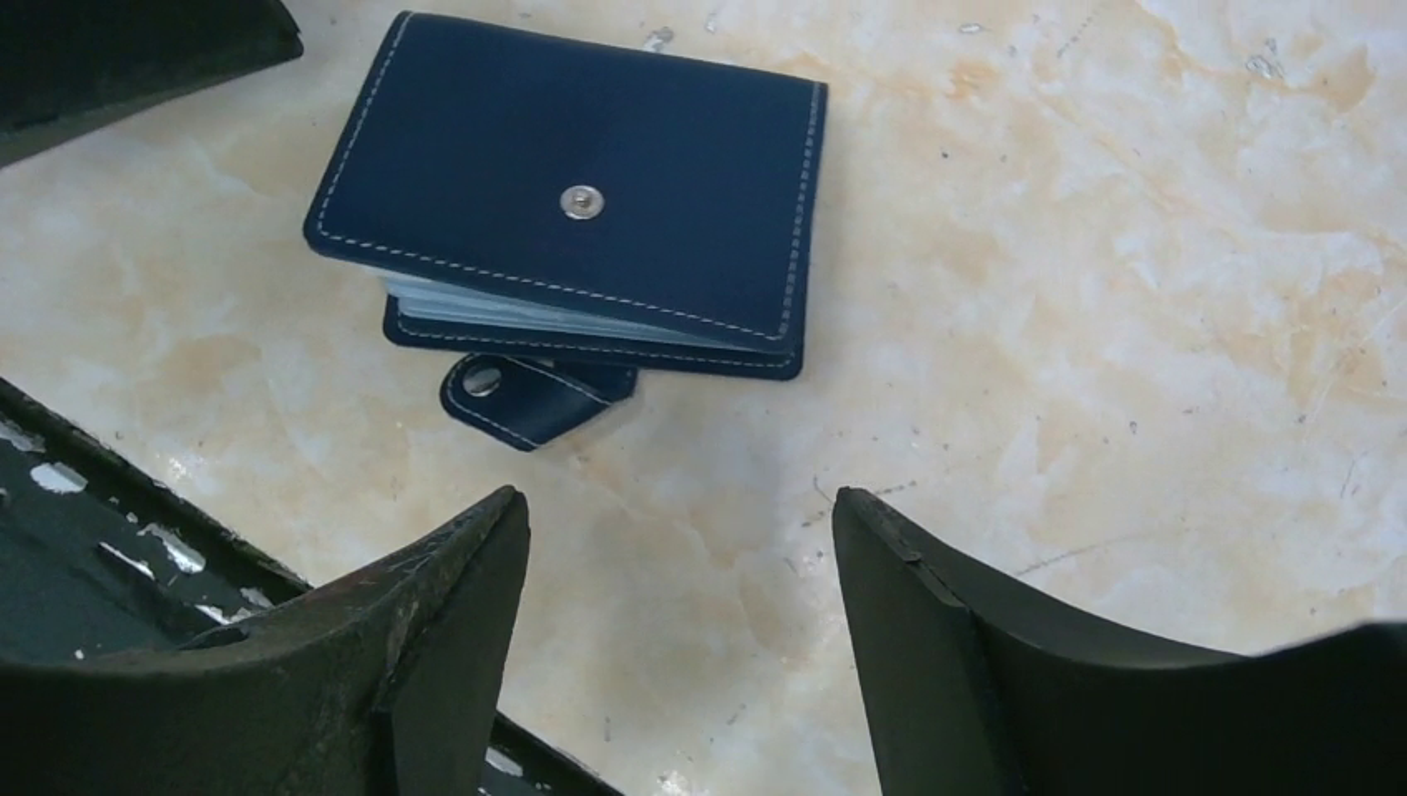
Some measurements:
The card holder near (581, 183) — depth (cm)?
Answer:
Approximately 15.8 centimetres.
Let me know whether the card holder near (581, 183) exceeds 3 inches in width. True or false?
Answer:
True
